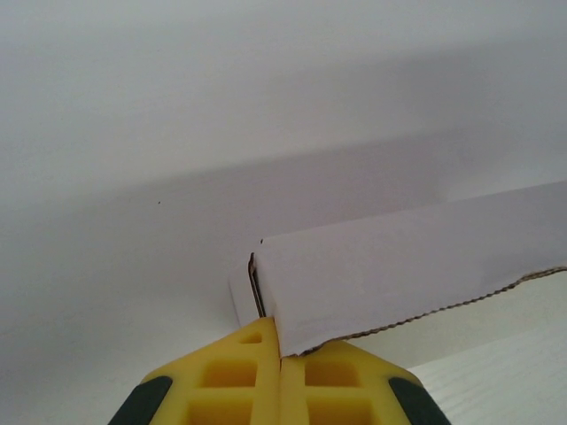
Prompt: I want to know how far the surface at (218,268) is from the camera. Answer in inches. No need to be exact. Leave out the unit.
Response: 8

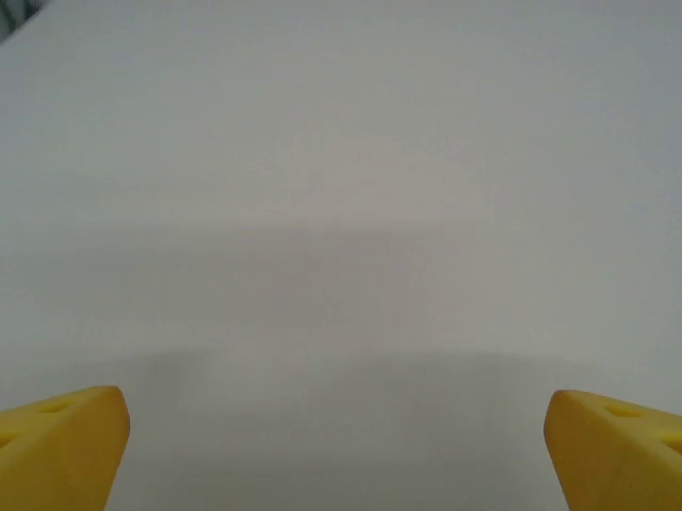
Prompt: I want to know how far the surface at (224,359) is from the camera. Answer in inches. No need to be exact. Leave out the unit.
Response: 6

